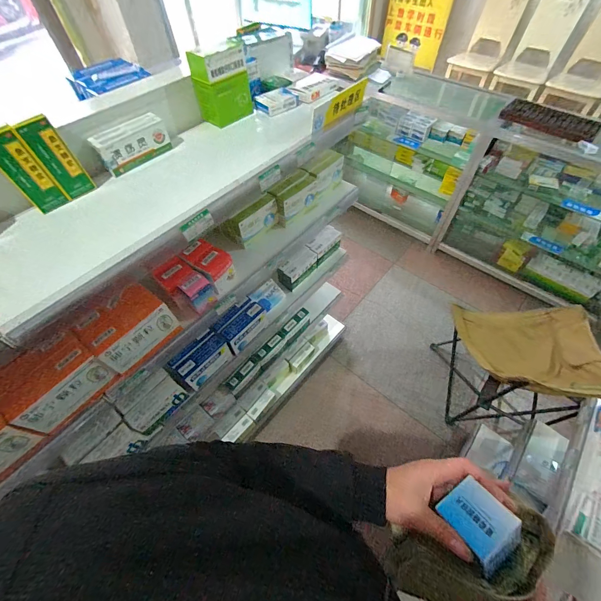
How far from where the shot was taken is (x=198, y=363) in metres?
0.822

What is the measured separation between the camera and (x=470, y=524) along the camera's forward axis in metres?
0.303

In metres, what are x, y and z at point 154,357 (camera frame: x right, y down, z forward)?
(-0.310, 0.121, 0.635)

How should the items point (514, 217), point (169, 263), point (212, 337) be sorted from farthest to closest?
1. point (514, 217)
2. point (212, 337)
3. point (169, 263)

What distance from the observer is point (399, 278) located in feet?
6.116

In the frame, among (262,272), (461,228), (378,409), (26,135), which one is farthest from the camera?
(461,228)

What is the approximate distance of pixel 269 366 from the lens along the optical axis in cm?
118.0

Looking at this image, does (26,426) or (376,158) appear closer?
(26,426)

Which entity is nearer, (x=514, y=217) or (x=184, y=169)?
(x=184, y=169)

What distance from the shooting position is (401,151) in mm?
1839

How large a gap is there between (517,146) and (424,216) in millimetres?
660

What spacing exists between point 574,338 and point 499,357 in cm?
28.1

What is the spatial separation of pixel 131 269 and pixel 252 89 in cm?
55.4

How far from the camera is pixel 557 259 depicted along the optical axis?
1640 mm

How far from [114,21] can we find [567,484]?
2.497 meters

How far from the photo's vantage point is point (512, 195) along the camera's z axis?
1611mm

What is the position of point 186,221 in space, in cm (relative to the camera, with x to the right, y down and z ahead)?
(-19.5, -13.5, 51.0)

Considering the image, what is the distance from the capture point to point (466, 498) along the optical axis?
1.035ft

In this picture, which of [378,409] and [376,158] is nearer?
[378,409]

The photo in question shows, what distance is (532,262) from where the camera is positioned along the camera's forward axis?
67.39 inches

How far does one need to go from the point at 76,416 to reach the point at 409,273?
1787mm

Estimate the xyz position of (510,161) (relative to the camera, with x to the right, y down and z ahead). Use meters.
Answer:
(1.060, -0.705, 1.506)

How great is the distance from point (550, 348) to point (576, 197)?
0.752m
